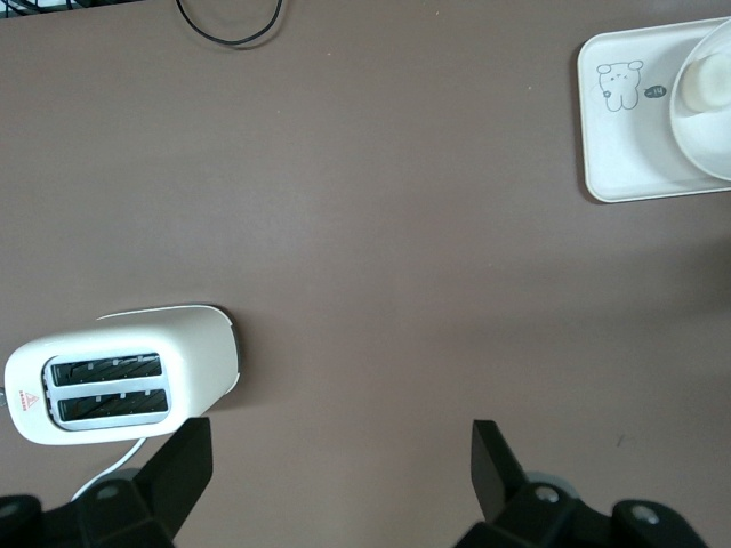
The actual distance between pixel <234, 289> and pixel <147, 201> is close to 17.8 centimeters.
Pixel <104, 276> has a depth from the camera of 64.9 centimeters.
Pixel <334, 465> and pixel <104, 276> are 44.1 centimeters apart.
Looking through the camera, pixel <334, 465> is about 66.0 centimeters away.
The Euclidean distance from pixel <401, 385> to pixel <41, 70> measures 68.4 centimeters.
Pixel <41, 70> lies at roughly 62.5 centimeters from the camera.
